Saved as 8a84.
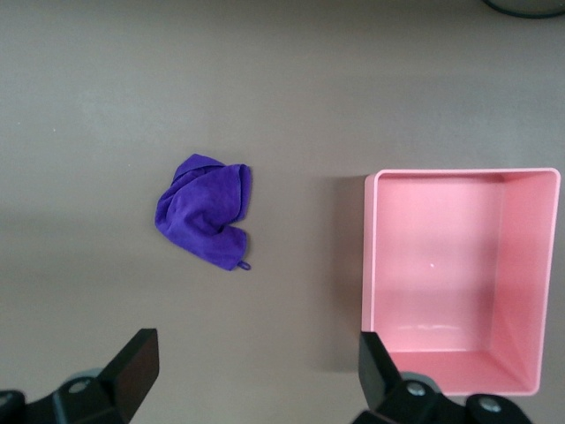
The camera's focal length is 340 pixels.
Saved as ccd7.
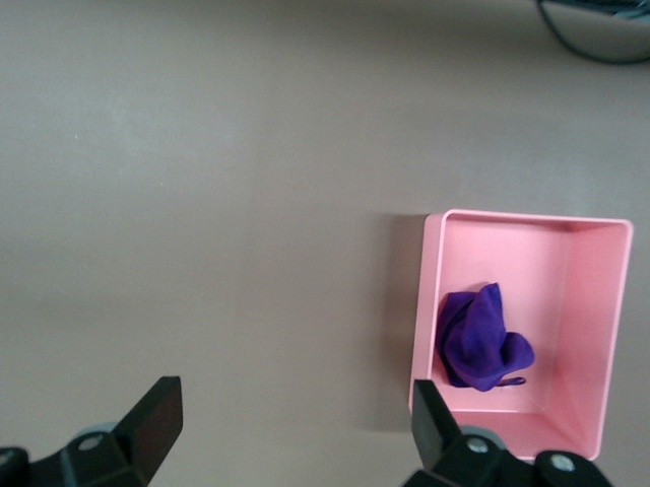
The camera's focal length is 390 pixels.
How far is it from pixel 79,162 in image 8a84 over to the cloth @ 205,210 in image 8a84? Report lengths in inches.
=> 9.1
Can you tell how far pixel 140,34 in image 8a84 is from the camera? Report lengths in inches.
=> 20.3
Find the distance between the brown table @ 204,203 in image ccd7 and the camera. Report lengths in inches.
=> 21.7
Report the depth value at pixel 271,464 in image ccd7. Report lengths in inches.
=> 23.7
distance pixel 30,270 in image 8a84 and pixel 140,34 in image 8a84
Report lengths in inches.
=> 16.8
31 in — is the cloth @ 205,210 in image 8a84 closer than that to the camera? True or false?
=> true
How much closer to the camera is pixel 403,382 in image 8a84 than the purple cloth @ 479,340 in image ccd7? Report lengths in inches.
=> 15.9
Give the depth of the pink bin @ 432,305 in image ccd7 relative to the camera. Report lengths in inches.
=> 19.5
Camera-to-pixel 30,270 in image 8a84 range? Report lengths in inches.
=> 22.4
